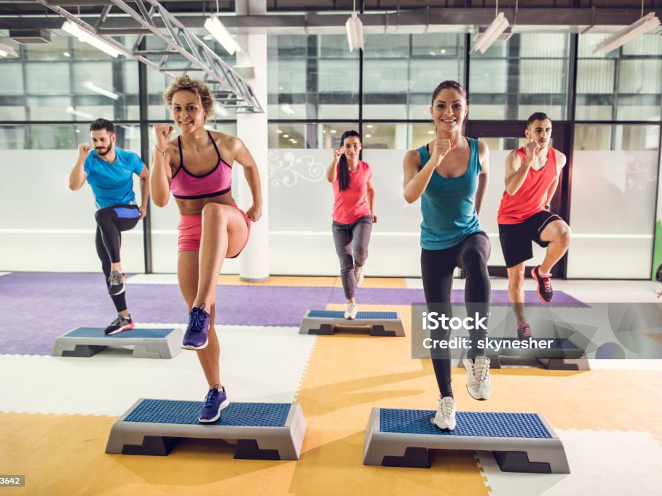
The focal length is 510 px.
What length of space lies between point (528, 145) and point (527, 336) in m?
1.60

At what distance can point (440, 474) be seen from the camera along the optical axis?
2.37 m

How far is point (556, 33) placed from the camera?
22.5 ft

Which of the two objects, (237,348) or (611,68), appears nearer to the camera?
(237,348)

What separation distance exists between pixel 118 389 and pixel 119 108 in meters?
5.55

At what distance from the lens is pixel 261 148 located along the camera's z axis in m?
7.14

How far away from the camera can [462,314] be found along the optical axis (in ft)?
17.8

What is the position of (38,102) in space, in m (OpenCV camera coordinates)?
(-4.43, -2.20, 7.78)

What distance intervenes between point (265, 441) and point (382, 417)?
620 mm

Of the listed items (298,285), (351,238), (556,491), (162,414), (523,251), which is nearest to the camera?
(556,491)

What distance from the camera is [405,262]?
7.73 metres

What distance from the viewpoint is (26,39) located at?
21.6ft

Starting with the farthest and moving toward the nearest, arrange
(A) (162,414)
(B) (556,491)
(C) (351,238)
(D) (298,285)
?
(D) (298,285) → (C) (351,238) → (A) (162,414) → (B) (556,491)

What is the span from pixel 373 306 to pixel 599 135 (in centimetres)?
431

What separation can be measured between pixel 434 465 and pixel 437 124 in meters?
1.65

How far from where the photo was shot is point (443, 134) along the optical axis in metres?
2.38

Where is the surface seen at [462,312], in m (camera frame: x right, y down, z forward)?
(1.42, 0.69, 5.47)

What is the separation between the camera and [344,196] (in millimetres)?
4647

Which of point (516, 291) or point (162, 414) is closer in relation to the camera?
point (162, 414)

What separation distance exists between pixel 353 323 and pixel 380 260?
10.2 ft

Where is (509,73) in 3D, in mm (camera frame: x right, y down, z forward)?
(2575, -2526, 7309)

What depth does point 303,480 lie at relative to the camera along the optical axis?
2317 millimetres

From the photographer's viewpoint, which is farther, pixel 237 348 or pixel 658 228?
pixel 658 228
